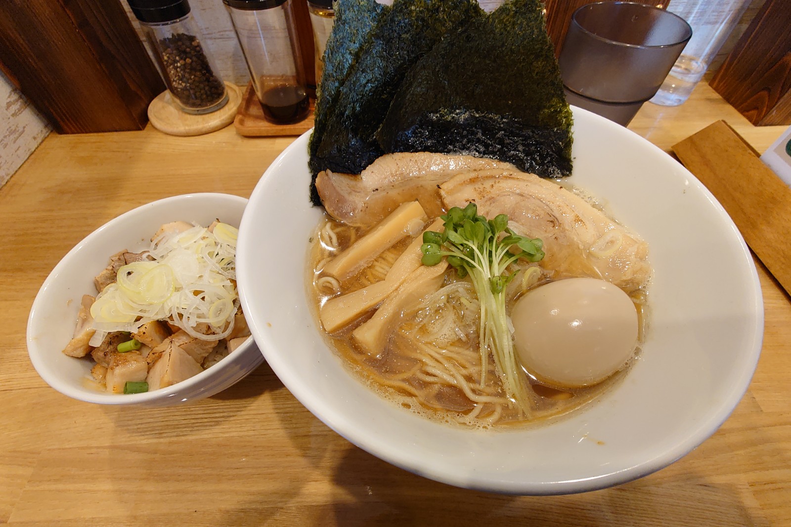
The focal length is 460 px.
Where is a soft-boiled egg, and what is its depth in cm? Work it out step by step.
Position in the image: (574, 330)
Edge pixels: (514, 338), (636, 324)
Span in pixels = √((636 − 514)² + (338 − 324)²) = 123 px
Real span ≈ 5.5 cm
Distance = focal length × real span ÷ span in pixels = 460 × 5.5 ÷ 123 = 20.6 cm
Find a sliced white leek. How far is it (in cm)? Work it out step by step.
Position in the image: (176, 286)
Edge pixels: (94, 319), (235, 262)
Span in pixels = √((235 − 94)² + (319 − 262)²) = 152 px
Real span ≈ 7.9 cm
Distance = focal length × real span ÷ span in pixels = 460 × 7.9 ÷ 152 = 23.9 cm
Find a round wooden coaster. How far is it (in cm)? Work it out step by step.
Position in the image: (190, 122)
Edge pixels: (149, 119), (237, 108)
Span in pixels = √((237 − 149)² + (119 − 108)²) = 89 px
Real span ≈ 7.5 cm
Distance = focal length × real span ÷ span in pixels = 460 × 7.5 ÷ 89 = 38.8 cm
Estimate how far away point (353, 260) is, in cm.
24.6
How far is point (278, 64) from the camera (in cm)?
37.4
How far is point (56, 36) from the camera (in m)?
0.323
